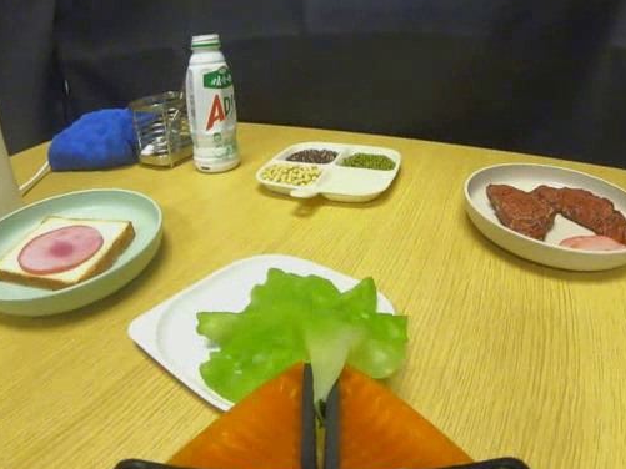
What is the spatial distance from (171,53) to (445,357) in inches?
33.59

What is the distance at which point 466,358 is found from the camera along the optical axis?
23.0cm

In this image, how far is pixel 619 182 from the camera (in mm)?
449

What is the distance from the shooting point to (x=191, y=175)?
1.795ft

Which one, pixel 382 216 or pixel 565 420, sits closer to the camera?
pixel 565 420

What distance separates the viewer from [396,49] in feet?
1.896

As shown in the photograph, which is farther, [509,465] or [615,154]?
[615,154]

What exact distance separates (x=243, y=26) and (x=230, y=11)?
48mm

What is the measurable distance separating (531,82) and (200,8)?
0.646 m

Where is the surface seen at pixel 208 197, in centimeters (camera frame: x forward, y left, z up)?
(47.6, 12.6, 4.9)

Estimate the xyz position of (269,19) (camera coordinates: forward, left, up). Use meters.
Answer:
(0.640, 0.082, 0.443)

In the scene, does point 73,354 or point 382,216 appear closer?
point 73,354

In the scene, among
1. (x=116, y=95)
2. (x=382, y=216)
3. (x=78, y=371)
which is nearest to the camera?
(x=78, y=371)

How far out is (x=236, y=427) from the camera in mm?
102

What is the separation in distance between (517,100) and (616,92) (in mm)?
171

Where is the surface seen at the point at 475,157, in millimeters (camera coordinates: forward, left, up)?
(554, -237, 126)

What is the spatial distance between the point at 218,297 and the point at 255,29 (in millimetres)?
613

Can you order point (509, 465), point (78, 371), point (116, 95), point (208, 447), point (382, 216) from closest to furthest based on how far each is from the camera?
point (509, 465) → point (208, 447) → point (78, 371) → point (382, 216) → point (116, 95)

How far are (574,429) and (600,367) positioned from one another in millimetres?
60

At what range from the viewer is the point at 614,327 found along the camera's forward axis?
229mm

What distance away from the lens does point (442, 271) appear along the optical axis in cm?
31.9

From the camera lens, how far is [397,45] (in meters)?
0.574

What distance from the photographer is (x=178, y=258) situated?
1.161 ft
